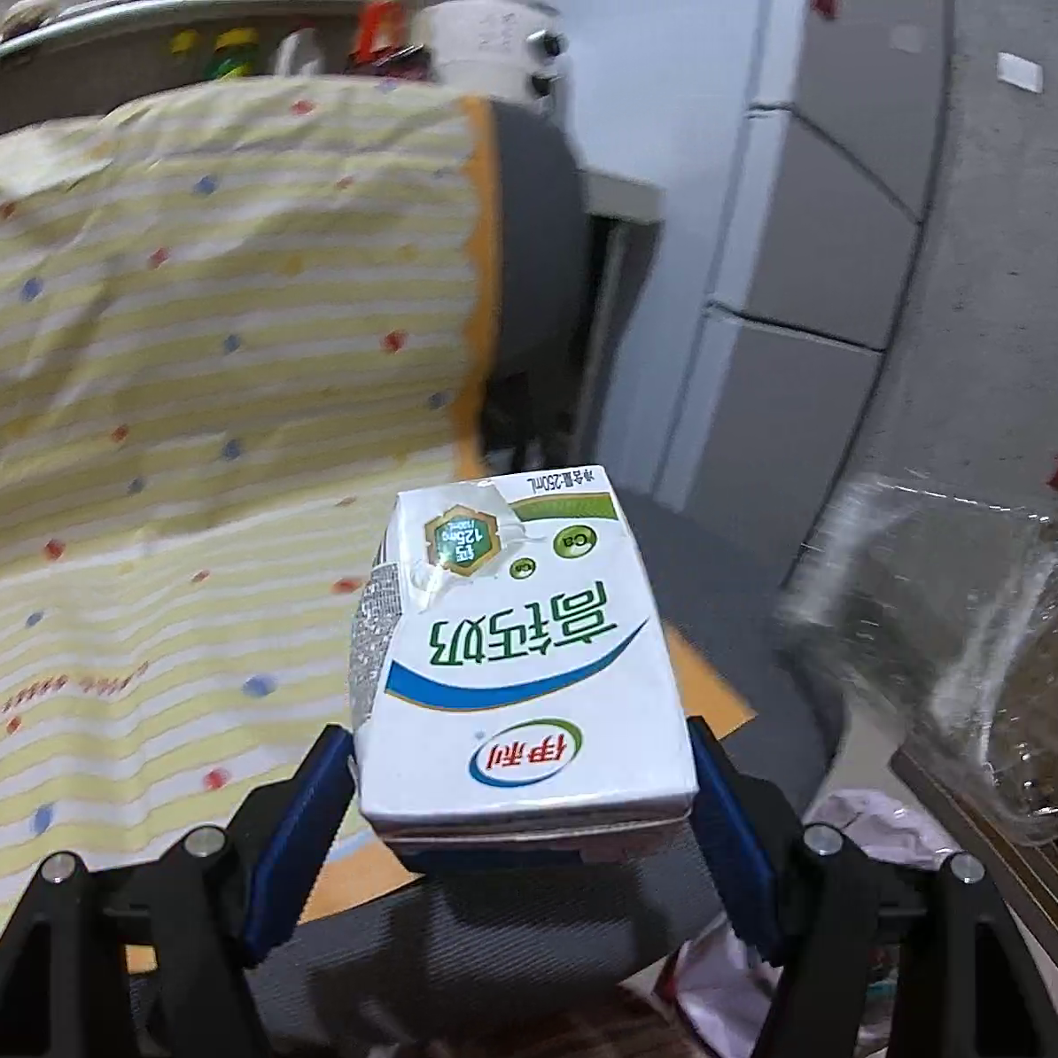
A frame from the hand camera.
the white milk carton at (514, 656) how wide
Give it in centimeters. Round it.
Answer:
About 7 cm.
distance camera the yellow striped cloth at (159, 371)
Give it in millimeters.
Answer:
About 293 mm.
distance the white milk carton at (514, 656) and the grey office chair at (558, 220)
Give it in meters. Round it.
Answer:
About 0.44 m.
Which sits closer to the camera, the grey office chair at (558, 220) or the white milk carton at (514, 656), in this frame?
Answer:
The white milk carton.
